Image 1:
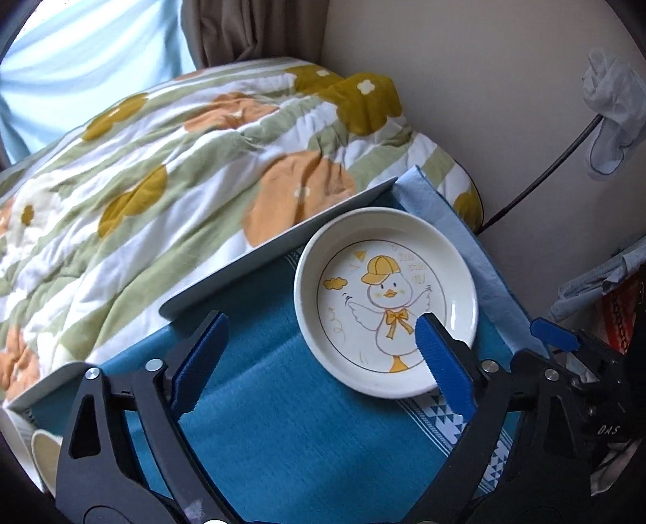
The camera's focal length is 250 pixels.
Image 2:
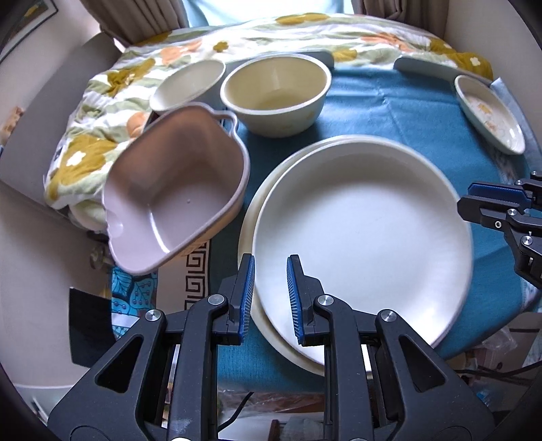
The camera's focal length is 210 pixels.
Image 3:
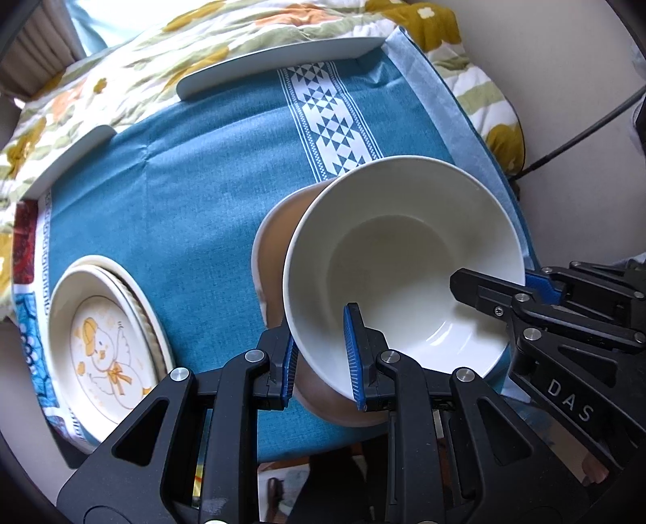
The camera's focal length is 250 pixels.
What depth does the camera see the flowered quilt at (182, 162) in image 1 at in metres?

0.417 m

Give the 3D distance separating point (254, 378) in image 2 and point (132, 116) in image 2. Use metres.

0.773 m

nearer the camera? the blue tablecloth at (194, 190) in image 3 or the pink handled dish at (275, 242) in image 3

the pink handled dish

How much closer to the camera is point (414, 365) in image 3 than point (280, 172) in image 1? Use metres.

0.432 m

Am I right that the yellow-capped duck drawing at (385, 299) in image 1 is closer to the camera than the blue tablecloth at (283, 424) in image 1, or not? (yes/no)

no

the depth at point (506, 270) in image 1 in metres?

0.723 m

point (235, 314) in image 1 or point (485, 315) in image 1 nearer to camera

point (235, 314) in image 1

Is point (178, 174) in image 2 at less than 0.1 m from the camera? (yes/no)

no

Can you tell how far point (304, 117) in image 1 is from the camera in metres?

0.568 m

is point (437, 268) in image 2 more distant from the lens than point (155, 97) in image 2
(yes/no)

no

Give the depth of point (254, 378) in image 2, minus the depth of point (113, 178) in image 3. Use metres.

-0.069 m

